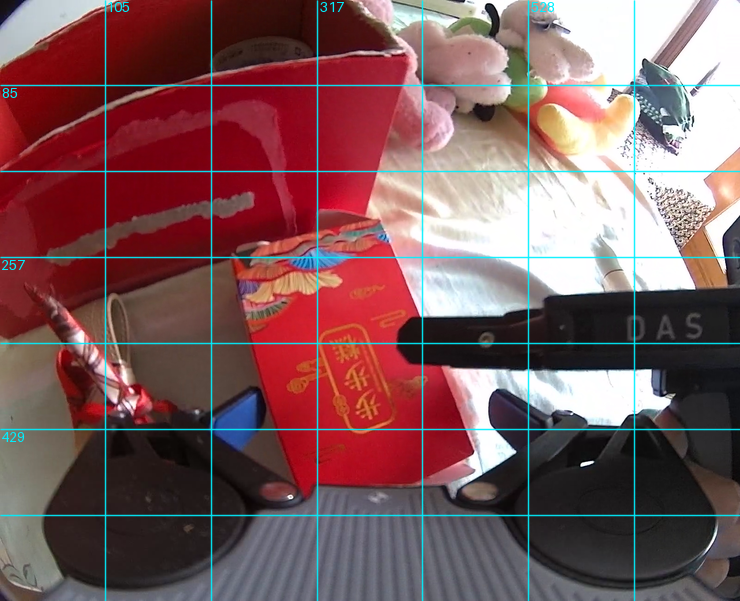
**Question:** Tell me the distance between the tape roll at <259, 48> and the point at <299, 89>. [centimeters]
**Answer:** 19.3 cm

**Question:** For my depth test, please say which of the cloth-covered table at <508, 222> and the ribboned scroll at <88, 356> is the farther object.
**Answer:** The cloth-covered table

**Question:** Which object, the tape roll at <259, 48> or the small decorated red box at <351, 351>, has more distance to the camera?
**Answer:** The tape roll

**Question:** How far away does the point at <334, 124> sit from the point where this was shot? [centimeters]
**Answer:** 13.1 cm

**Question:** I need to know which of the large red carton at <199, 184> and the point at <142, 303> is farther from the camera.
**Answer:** The point at <142, 303>

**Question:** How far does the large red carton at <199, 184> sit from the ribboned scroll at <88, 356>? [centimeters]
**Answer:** 9.2 cm

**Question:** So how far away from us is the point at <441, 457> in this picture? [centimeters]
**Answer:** 13.7 cm

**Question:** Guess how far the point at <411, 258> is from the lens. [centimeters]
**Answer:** 22.4 cm

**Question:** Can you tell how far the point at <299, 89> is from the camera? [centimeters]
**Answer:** 10.7 cm

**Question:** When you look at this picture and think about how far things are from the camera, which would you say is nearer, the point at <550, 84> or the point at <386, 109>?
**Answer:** The point at <386, 109>

